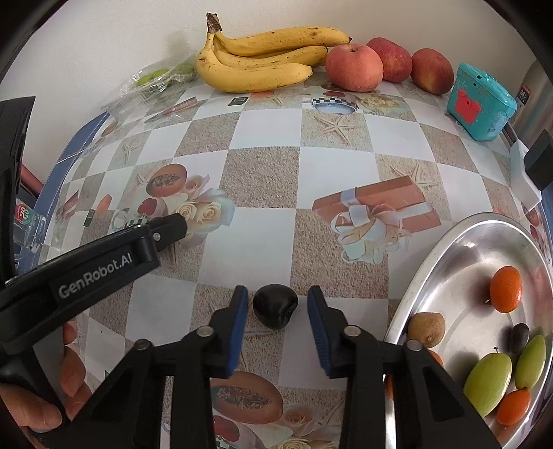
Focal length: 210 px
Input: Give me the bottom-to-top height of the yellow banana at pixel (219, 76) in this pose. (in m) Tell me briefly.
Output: It's 0.044 m tall.
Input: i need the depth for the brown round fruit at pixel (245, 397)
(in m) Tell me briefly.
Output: The camera is 0.108 m from the brown round fruit at pixel (245, 397).
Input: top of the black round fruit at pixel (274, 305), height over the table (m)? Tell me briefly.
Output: It reaches 0.019 m.
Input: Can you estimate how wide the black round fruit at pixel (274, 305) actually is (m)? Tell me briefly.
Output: Approximately 0.024 m.
